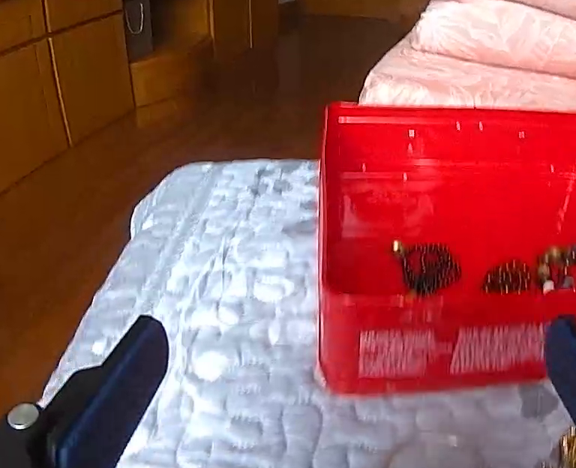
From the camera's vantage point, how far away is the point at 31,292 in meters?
1.029

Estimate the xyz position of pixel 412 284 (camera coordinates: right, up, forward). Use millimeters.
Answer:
(76, -32, 278)

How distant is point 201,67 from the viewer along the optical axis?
2.048 meters

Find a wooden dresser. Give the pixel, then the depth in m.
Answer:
(55, 55), 1.352 m

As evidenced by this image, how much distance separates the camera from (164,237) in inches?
13.46

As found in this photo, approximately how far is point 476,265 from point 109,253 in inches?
41.23

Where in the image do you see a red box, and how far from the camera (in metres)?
(430,355), 0.199 metres

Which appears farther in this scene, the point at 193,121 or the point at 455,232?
the point at 193,121

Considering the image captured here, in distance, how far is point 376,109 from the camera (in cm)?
36.3

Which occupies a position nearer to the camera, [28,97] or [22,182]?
[28,97]

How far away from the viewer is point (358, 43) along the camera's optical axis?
288.5 cm

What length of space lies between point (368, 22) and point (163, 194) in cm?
363.3

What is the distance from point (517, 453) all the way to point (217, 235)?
24.5cm

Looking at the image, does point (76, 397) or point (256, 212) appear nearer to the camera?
point (76, 397)

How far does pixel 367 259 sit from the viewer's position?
12.10 inches

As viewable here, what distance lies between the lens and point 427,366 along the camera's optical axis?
8.05 inches

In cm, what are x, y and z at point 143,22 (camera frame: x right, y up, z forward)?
(-64.0, 87.0, 174.9)

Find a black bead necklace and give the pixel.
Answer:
(430, 265)

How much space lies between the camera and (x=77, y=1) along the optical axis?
1.357 m

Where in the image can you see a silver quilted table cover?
(220, 303)

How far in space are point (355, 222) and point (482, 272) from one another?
0.341 feet
